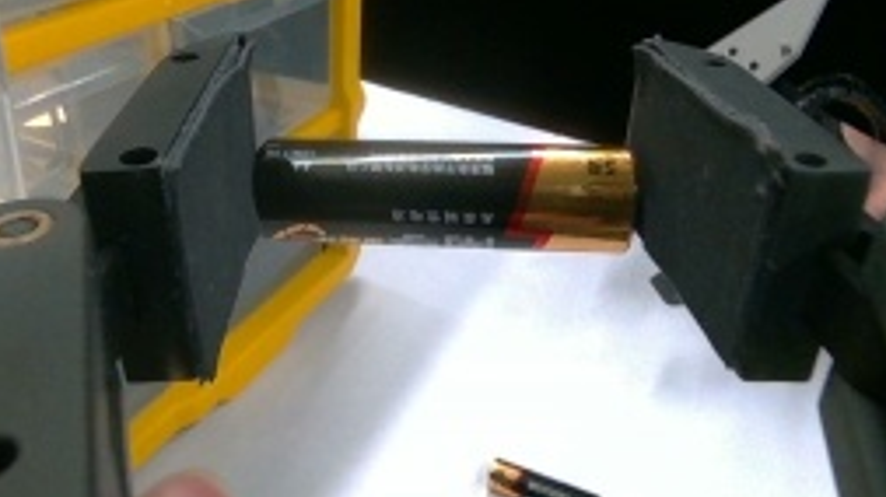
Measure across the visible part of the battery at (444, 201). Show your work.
Physical span ≈ 1.6 cm
Endpoints: (443, 241), (446, 140)
Span in the image = sqrt((446 - 443)^2 + (241 - 140)^2) = 101 px
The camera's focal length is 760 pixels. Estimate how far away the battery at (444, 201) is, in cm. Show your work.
Depth = focal length * physical span / span in the image = 760 * 1.6 / 101 = 12.0 cm
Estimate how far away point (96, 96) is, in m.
0.262
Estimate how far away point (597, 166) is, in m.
0.115
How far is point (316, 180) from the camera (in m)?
0.119
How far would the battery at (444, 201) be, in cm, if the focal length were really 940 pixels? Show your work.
Depth = focal length * physical span / span in the image = 940 * 1.6 / 101 = 14.9 cm
